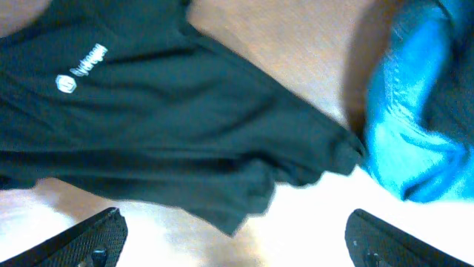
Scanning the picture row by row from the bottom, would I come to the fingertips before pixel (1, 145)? Yes.
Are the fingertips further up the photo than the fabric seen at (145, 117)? No.
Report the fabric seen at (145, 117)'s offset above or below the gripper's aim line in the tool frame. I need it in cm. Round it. Down: 6 centimetres.
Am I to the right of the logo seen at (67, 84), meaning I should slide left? Yes.
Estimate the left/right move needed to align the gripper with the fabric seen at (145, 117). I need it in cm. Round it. Left: 14 centimetres.
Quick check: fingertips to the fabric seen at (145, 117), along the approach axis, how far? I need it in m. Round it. About 0.27 metres.
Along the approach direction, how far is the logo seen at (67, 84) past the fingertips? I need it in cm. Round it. About 28 centimetres.
